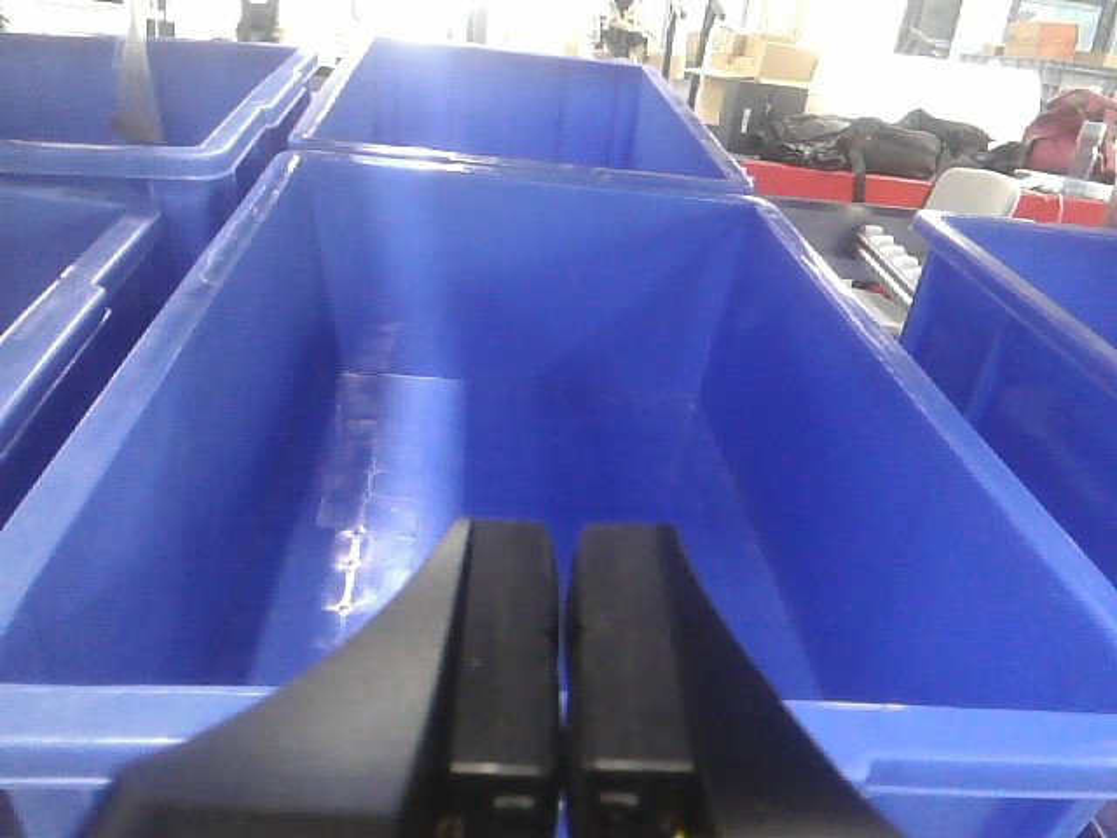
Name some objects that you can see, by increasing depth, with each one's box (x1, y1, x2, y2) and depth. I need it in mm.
1. blue plastic bin: [0, 185, 173, 524]; 408 mm
2. blue plastic bin: [902, 213, 1117, 581]; 515 mm
3. blue plastic bin: [0, 154, 1117, 838]; 650 mm
4. blue plastic bin: [0, 35, 316, 276]; 769 mm
5. blue plastic bin: [291, 40, 750, 192]; 1000 mm
6. white chair: [925, 168, 1021, 216]; 2113 mm
7. black bag: [838, 117, 951, 203]; 2241 mm

